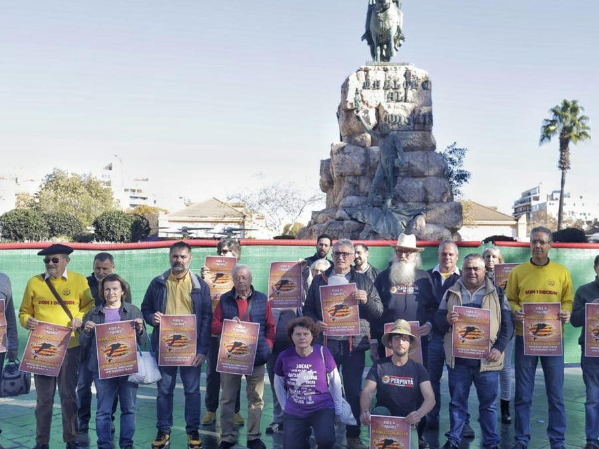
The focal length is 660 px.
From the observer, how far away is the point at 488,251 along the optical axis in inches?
282

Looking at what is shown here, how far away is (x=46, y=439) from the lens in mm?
5879

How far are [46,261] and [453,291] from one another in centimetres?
355

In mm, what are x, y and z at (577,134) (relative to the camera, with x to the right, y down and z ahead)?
(20033, -6526, 46847)

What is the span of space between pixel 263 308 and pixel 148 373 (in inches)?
45.1

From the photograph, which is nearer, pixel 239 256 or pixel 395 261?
pixel 395 261

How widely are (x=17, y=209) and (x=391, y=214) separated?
3044 centimetres

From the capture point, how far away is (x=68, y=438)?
19.6ft

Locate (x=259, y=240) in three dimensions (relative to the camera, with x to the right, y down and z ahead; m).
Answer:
(-0.58, 0.23, 9.50)

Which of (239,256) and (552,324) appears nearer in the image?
(552,324)

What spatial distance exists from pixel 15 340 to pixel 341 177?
44.8 feet

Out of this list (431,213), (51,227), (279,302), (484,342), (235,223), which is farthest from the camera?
(235,223)

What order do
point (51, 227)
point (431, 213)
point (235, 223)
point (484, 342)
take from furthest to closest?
point (235, 223) → point (51, 227) → point (431, 213) → point (484, 342)

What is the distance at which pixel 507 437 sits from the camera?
250 inches

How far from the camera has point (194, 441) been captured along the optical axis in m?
5.91

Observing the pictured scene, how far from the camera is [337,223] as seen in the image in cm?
1765

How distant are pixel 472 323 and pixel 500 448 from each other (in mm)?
1353

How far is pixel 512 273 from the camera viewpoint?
19.8ft

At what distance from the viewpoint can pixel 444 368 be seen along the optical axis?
1001 centimetres

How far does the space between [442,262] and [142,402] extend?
3.97 metres

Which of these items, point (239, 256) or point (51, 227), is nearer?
point (239, 256)

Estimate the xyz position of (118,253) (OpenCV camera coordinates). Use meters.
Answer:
(-2.45, 0.39, 8.98)

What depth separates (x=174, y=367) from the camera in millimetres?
6034
